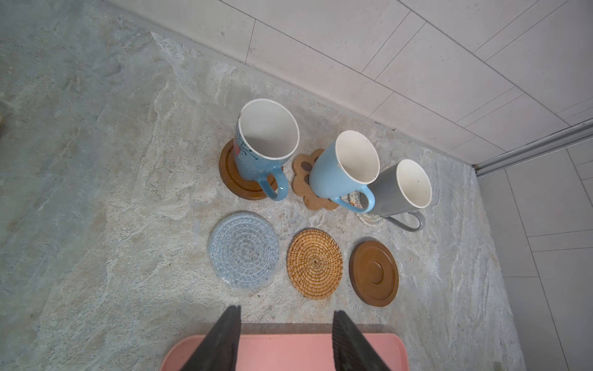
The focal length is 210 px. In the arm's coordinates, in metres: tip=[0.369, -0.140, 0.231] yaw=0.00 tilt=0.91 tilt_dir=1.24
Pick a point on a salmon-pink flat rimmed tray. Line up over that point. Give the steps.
Salmon-pink flat rimmed tray: at (289, 353)
Spot straight below the gripper: (221, 296)
Offset right in the picture ≈ 0.102 m
Offset up in the picture ≈ -0.072 m
Picture right, in the arm's axes = (cos(yaw), sin(yaw)) = (cos(0.00), sin(0.00)) = (1.000, 0.000)
Picture up, in the arm's axes = (-sin(yaw), cos(yaw)) = (0.000, 1.000)
Move = offset right * picture right + offset up * picture up = 0.102 * (1.000, 0.000) + (-0.072) * (0.000, 1.000) = (0.102, -0.072) m
New position = tip + move = (0.369, -0.140) + (0.102, -0.072) = (0.471, -0.212) m
Distance to move = sqrt(0.102^2 + (-0.072)^2) = 0.125 m
Lined up to begin with (within 0.02 m)? 0.125 >= 0.02, so no
